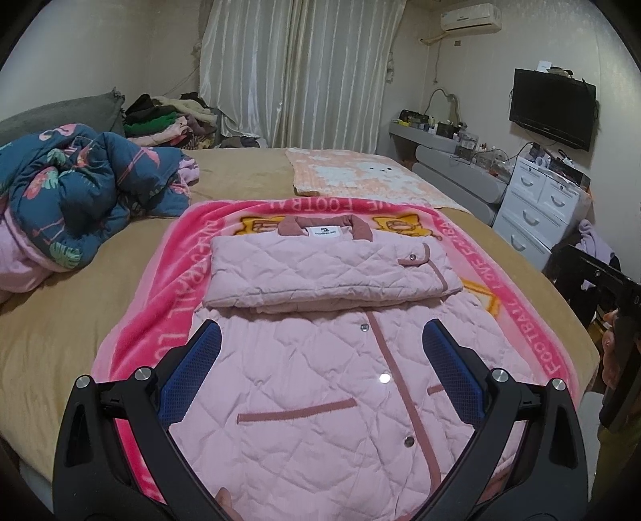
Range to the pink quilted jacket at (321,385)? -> 0.28 m
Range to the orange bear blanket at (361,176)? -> 1.18 m
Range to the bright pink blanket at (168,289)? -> 0.41 m
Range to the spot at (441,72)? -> 2.06 m
